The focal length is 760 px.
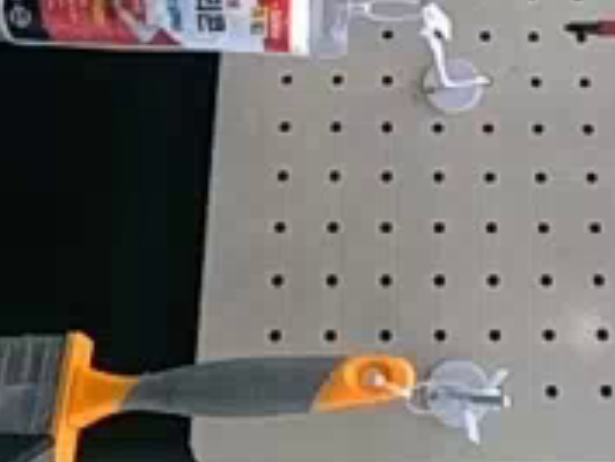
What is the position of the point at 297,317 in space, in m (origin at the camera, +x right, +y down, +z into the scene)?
(-0.004, 0.045, 0.410)

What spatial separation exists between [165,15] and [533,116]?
0.686 feet

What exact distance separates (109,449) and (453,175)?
231 mm

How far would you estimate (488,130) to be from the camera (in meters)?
0.423

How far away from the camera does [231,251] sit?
1.382 feet

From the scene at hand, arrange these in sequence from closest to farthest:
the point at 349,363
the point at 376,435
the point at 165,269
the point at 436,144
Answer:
the point at 349,363
the point at 376,435
the point at 436,144
the point at 165,269

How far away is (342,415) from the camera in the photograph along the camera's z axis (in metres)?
0.399

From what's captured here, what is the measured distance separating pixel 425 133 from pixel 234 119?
0.109 m

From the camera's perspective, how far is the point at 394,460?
0.392m

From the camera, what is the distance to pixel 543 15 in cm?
43.0

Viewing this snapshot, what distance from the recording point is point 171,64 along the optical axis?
49.0cm

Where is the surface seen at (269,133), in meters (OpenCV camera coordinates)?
(-0.020, -0.056, 0.433)

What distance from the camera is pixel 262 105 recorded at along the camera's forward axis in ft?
1.433

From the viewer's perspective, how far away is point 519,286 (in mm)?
401

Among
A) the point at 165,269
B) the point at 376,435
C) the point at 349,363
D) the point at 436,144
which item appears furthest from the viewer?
the point at 165,269

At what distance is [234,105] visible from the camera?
0.439 m

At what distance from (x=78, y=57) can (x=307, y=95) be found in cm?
16.6

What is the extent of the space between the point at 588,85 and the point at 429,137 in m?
0.100

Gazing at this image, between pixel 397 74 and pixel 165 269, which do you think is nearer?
pixel 397 74

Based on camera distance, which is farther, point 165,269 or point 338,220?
point 165,269

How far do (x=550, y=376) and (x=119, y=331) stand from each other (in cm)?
24.7

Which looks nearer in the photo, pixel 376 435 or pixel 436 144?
pixel 376 435

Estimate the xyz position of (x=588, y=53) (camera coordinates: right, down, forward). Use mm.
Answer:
(167, -105, 423)
